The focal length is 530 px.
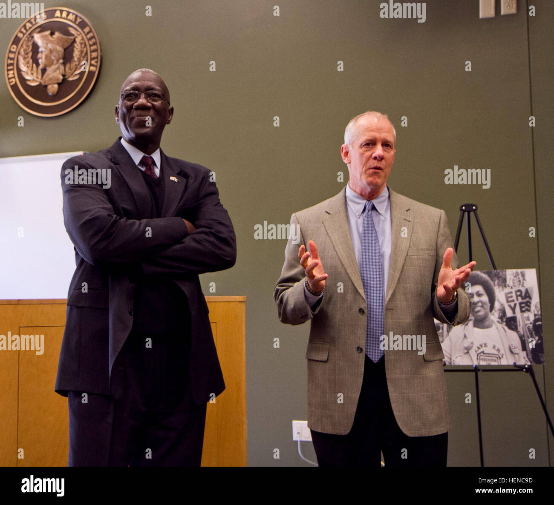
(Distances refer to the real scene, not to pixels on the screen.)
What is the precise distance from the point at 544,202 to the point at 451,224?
24.0 inches

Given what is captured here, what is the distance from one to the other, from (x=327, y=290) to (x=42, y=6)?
379 cm

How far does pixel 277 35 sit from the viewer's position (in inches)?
155

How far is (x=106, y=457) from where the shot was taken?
172 cm

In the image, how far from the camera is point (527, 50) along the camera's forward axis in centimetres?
360

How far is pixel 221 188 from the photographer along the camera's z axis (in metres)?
3.96

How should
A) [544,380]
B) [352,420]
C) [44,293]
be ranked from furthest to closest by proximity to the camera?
[44,293] → [544,380] → [352,420]

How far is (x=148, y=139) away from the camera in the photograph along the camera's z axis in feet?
6.62

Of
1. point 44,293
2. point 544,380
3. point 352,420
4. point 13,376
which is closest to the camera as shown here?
point 352,420

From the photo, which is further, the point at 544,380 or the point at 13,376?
the point at 544,380

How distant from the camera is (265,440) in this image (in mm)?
3736

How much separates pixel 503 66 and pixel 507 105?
0.28 m

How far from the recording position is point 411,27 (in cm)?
376

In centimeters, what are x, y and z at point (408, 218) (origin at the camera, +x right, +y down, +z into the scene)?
(53, -14, 213)

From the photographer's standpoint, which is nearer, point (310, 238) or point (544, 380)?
point (310, 238)

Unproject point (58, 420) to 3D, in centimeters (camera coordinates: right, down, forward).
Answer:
(-110, 85, 268)

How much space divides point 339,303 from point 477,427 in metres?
2.07

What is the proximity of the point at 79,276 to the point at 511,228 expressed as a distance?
9.31ft

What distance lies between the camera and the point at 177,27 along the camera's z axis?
162 inches

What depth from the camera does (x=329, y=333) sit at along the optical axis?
203 cm

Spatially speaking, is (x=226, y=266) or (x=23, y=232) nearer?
(x=226, y=266)

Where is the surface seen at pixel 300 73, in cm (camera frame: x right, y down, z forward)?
(17, -131, 390)

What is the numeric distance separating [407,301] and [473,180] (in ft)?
6.43
